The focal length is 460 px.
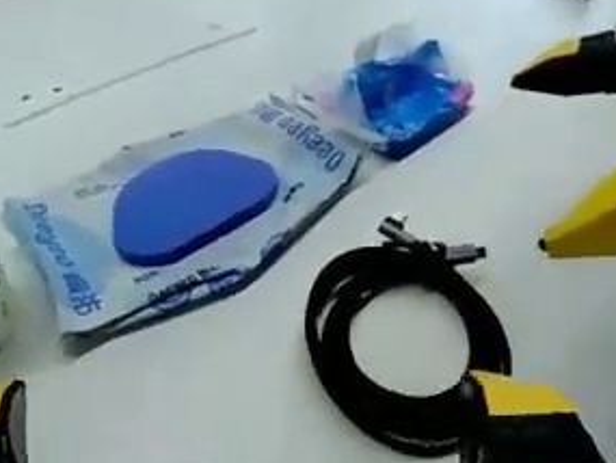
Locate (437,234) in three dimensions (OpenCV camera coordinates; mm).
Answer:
(82, 3, 279)

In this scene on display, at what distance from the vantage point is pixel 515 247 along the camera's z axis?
0.274 m

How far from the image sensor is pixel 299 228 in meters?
0.271

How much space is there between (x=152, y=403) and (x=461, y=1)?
26.56 inches

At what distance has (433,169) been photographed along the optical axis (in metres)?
0.323

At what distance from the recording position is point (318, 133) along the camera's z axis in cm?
31.0

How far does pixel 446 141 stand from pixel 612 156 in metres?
0.177

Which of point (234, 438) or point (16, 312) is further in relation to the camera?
point (16, 312)

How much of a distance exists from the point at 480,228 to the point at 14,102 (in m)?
0.426

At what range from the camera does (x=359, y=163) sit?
29.8 cm

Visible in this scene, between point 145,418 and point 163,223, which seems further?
point 163,223

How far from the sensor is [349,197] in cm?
29.7

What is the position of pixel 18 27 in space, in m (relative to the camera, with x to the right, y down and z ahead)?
(-0.413, -0.296, 0.519)

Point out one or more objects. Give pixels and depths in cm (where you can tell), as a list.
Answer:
- coiled black cable [405, 340]
- small blue crinkly packet [400, 87]: 36.2 cm

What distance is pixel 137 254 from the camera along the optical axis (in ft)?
0.790

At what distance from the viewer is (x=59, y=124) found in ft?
1.124

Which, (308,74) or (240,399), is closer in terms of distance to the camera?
(240,399)

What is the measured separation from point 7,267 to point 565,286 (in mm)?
345
